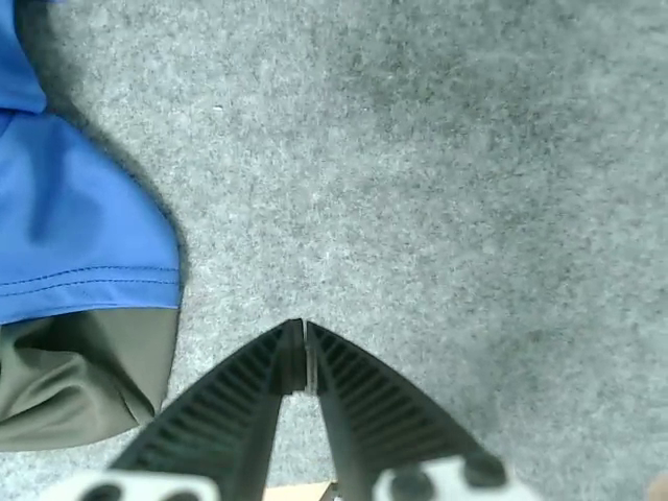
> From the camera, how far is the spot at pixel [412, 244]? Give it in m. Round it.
0.22 meters
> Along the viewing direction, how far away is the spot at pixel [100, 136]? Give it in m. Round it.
0.20 meters
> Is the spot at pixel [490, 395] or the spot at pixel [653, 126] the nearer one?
the spot at pixel [653, 126]
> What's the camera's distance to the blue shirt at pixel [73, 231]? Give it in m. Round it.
0.19 meters
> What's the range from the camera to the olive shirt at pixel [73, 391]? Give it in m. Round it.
0.21 meters
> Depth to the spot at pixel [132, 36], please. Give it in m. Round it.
0.19 meters
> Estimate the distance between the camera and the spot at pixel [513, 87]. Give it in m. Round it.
0.20 meters
